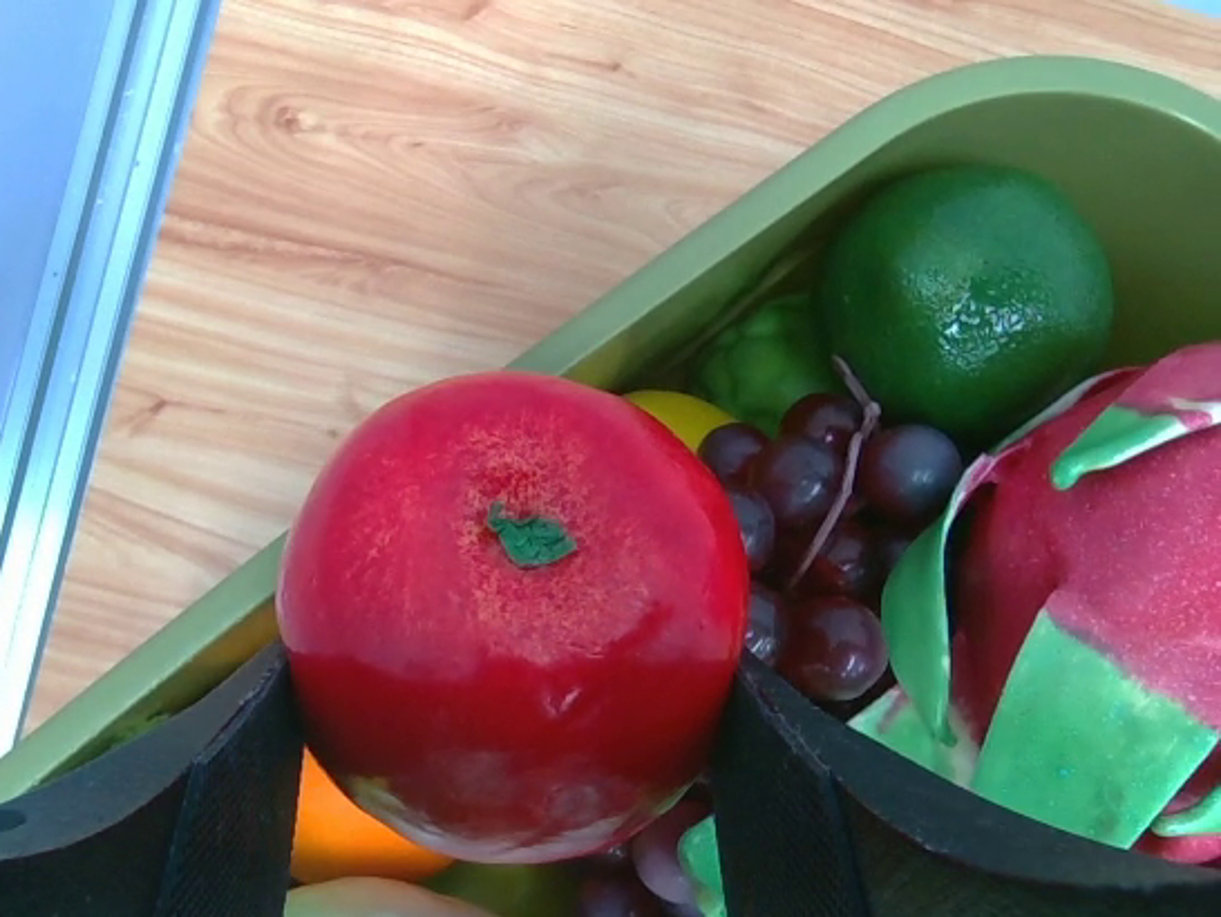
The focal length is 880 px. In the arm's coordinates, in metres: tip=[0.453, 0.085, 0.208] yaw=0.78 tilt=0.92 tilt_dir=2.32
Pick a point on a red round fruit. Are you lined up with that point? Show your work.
Red round fruit: at (513, 593)
Where the gripper would land if it went straight down: (513, 663)
Error right in the image ≈ -0.002 m
Error up in the image ≈ 0.012 m
Image right, in the arm's axes = (cos(yaw), sin(yaw)) = (cos(0.78), sin(0.78)) = (0.711, 0.703)
Image up, in the arm's axes = (-sin(yaw), cos(yaw)) = (-0.703, 0.711)
Move = error right * image right + error up * image up = -0.002 * (0.711, 0.703) + 0.012 * (-0.703, 0.711) = (-0.010, 0.007) m
New position = tip + move = (0.453, 0.085) + (-0.010, 0.007) = (0.443, 0.092) m
Distance to move = sqrt((-0.010)^2 + 0.007^2) = 0.012 m
Lined up (within 0.02 m)? 0.012 < 0.02, so yes
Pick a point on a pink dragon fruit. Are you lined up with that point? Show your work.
Pink dragon fruit: at (1058, 687)
Where the gripper would land if it went straight down: (513, 663)
Error right in the image ≈ 0.091 m
Error up in the image ≈ -0.003 m
Image right, in the arm's axes = (cos(yaw), sin(yaw)) = (cos(0.78), sin(0.78)) = (0.711, 0.703)
Image up, in the arm's axes = (-sin(yaw), cos(yaw)) = (-0.703, 0.711)
Move = error right * image right + error up * image up = 0.091 * (0.711, 0.703) + (-0.003) * (-0.703, 0.711) = (0.067, 0.062) m
New position = tip + move = (0.453, 0.085) + (0.067, 0.062) = (0.520, 0.147) m
Distance to move = sqrt(0.067^2 + 0.062^2) = 0.091 m
Lined up (within 0.02 m)? 0.091 >= 0.02, so no
